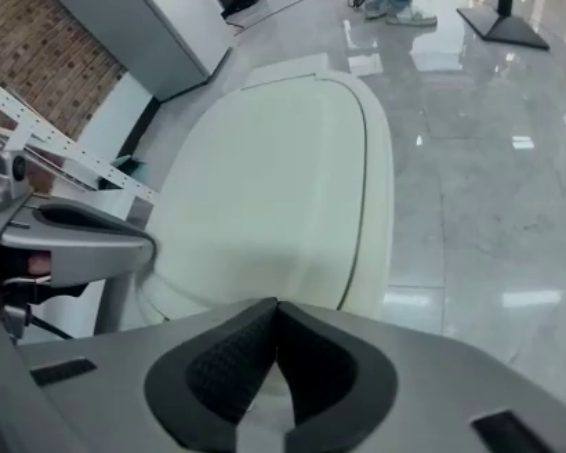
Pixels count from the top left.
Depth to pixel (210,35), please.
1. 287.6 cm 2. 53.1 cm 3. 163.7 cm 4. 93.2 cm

4

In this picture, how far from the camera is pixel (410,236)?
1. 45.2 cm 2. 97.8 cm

1

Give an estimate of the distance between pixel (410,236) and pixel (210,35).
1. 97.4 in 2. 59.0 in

2

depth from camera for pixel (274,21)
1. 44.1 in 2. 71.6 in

1

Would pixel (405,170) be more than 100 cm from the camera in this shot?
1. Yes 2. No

2

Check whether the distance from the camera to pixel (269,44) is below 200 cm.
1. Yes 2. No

1

